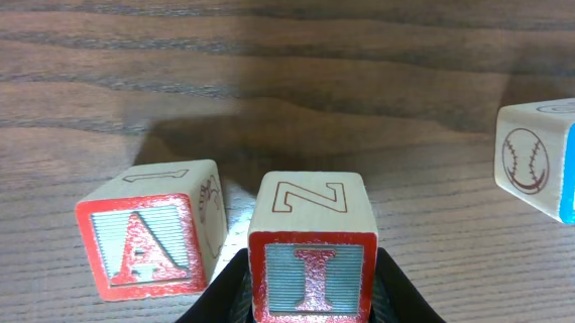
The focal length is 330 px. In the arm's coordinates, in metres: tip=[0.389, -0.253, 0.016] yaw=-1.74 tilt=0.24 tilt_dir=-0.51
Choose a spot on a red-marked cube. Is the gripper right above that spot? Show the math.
Red-marked cube: pixel (313, 229)
Spot straight below the gripper: (304, 266)
Error right in the picture ~ 0.001 m
Error up in the picture ~ 0.019 m
Picture right, in the arm's axes = (cos(yaw), sin(yaw)) = (cos(-1.74), sin(-1.74)) = (-0.168, -0.986)
Picture up, in the arm's axes = (-sin(yaw), cos(yaw)) = (0.986, -0.168)
Move = error right * picture right + error up * picture up = 0.001 * (-0.168, -0.986) + 0.019 * (0.986, -0.168) = (0.019, -0.004) m
New position = tip + move = (0.389, -0.253) + (0.019, -0.004) = (0.408, -0.257) m
Distance to move = sqrt(0.019**2 + (-0.004)**2) = 0.019 m
Lined up (within 0.02 m)? 0.019 < 0.02, so yes
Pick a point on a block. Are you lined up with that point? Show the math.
Block: pixel (151, 220)
Spot straight below the gripper: (304, 266)
Error right in the picture ~ -0.040 m
Error up in the picture ~ 0.018 m
Picture right, in the arm's axes = (cos(yaw), sin(yaw)) = (cos(-1.74), sin(-1.74)) = (-0.168, -0.986)
Picture up, in the arm's axes = (-sin(yaw), cos(yaw)) = (0.986, -0.168)
Move = error right * picture right + error up * picture up = -0.040 * (-0.168, -0.986) + 0.018 * (0.986, -0.168) = (0.024, 0.036) m
New position = tip + move = (0.389, -0.253) + (0.024, 0.036) = (0.413, -0.217) m
Distance to move = sqrt(0.024**2 + 0.036**2) = 0.043 m
Lined up (within 0.02 m)? 0.043 >= 0.02, so no
